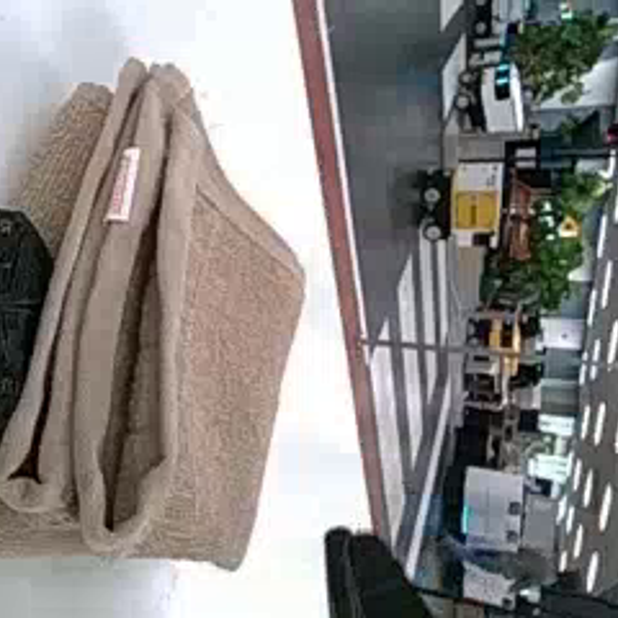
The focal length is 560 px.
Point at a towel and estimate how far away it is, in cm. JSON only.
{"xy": [112, 469], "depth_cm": 19.5}
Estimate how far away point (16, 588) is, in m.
0.239
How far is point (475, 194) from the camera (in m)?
5.063
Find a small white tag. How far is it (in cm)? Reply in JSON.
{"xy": [119, 209], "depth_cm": 19.7}
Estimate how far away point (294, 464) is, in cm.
48.5
